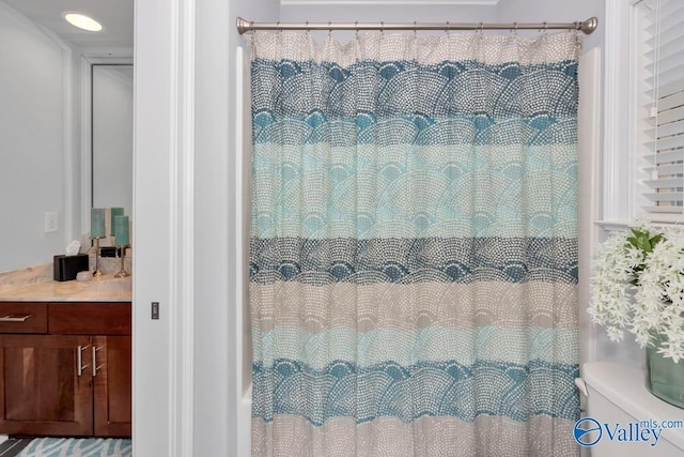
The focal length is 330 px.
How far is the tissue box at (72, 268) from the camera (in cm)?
205.5
